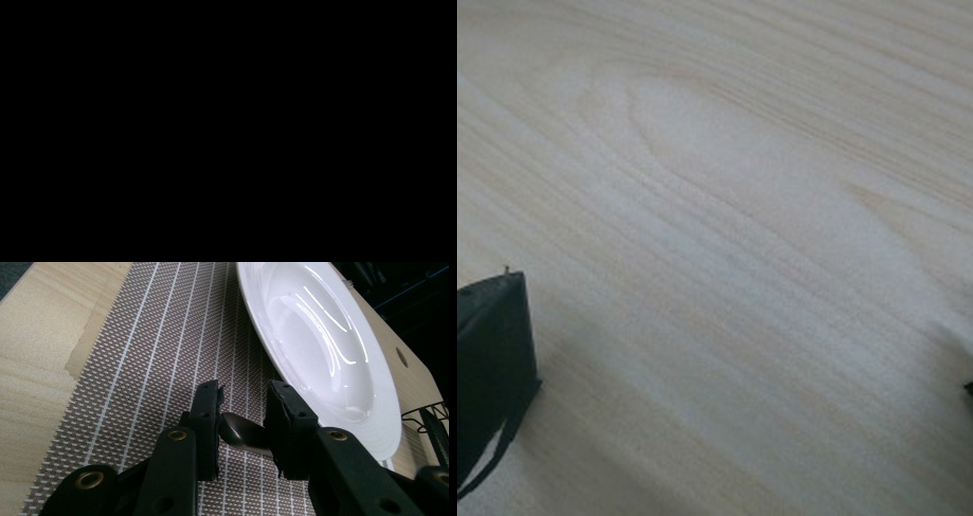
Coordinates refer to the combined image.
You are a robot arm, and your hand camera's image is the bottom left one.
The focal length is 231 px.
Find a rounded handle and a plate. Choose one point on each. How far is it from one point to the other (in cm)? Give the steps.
Rounded handle: pixel (246, 433), depth ~ 8.8 cm
Plate: pixel (317, 341), depth ~ 23.0 cm
Offset in the image plane ~ 10.7 cm
Depth offset = 23.0 - 8.8 = 14.2 cm
Total distance = sqrt(offset in the image plane**2 + depth offset**2) = sqrt(10.7**2 + 14.2**2) = 17.8 cm
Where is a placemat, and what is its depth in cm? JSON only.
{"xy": [159, 341], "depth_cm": 12.1}
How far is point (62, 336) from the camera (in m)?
0.093
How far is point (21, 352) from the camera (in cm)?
8.3
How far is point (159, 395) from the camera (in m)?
0.110
